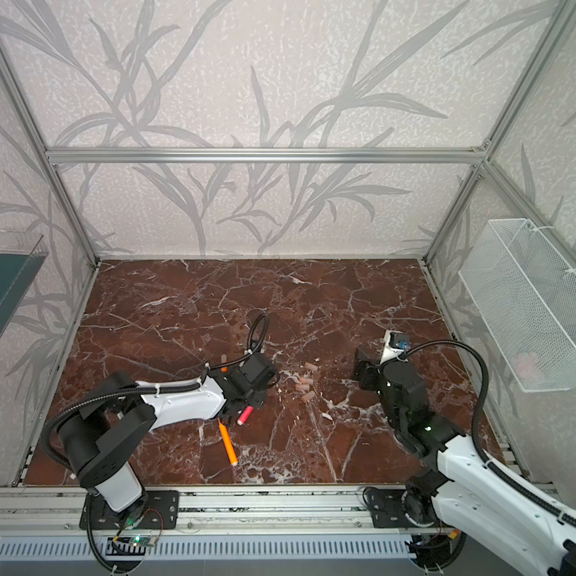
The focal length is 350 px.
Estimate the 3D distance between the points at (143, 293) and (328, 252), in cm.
66.0
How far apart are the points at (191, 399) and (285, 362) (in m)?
0.471
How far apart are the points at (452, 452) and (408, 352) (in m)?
0.190
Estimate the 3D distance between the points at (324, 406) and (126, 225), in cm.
83.1
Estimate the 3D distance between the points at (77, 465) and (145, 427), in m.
0.094
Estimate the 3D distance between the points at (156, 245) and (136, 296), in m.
0.209
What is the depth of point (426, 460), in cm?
60.4
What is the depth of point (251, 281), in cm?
117.7
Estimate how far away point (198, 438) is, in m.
0.854
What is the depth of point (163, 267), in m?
1.217
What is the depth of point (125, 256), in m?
1.273
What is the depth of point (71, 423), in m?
0.474
